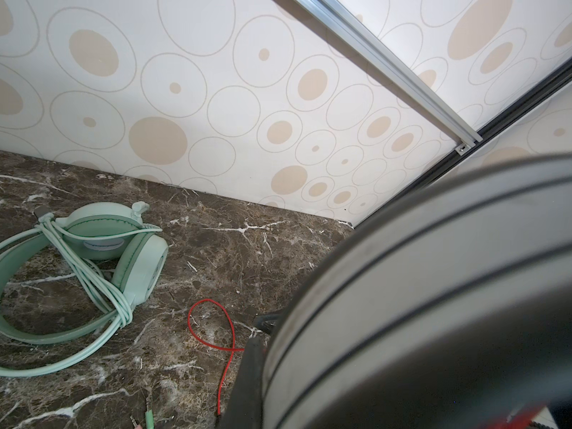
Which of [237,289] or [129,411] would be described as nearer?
[129,411]

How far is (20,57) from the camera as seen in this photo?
29.7cm

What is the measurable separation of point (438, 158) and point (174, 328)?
83.4cm

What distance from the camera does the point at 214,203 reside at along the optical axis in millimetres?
581

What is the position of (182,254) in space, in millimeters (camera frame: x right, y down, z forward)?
(-204, 73, 458)

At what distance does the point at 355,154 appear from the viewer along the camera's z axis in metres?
0.656

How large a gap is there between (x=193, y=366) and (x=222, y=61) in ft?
1.506

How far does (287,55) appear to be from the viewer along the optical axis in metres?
0.408

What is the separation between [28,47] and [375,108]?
60.0 cm

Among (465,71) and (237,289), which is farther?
(465,71)

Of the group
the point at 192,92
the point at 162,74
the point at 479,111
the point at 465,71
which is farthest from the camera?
the point at 479,111

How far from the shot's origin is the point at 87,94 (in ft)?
1.169

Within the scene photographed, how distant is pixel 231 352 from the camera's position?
16.23 inches

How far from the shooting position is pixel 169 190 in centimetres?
52.2

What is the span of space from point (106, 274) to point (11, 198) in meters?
0.180

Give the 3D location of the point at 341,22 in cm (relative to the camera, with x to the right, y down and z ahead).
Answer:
(8.1, -26.6, 36.3)

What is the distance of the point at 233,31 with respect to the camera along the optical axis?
1.170ft

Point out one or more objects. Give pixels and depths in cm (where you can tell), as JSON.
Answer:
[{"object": "headset", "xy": [449, 297]}, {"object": "mint-green headphones", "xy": [77, 260], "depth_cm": 28.4}]
